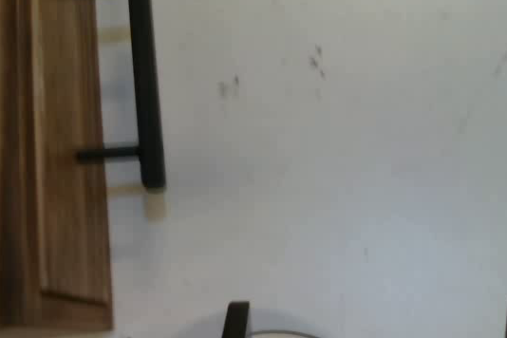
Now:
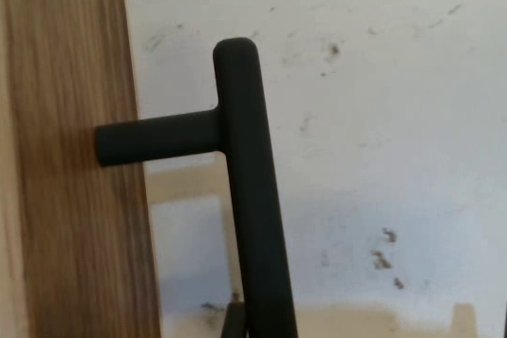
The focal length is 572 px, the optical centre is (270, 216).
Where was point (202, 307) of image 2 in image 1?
[218, 85]
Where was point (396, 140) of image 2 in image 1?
[324, 4]
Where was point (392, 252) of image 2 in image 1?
[319, 59]
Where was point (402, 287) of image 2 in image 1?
[324, 76]
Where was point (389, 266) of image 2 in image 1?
[318, 65]
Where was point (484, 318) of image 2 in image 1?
[364, 90]
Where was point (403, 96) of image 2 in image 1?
out of view
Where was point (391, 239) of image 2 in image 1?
[319, 53]
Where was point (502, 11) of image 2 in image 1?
out of view
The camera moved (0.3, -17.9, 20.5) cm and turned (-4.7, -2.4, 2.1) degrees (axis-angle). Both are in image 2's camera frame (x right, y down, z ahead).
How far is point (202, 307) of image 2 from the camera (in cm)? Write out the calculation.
In image 1: (218, 85)
Lens distortion: small
Without the rotation = (218, 85) rotated by (4.7, 2.4, -2.1) degrees = (235, 37)
Disparity in y = 37 − 307 = -270 px
Pixels from centre = 37 − 216 = -179 px
Depth = (focal length × move down − pixels from centre × move ahead) ÷ disparity = (572 × (-17.9) − (-179) × 20.5) ÷ (-270) = (-10238.8 − (-3669.5)) ÷ (-270) = -6569.3 ÷ (-270) = 24.3 cm
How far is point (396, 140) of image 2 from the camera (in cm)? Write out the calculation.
In image 1: (324, 4)
Lens distortion: small
Without the rotation = (324, 4) rotated by (4.7, 2.4, -2.1) degrees = (342, -55)
Disparity in y = -55 − 140 = -195 px
Pixels from centre = -55 − 216 = -271 px
Depth = (focal length × move down − pixels from centre × move ahead) ÷ disparity = (572 × (-17.9) − (-271) × 20.5) ÷ (-195) = (-10238.8 − (-5555.5)) ÷ (-195) = -4683.3 ÷ (-195) = 24.0 cm
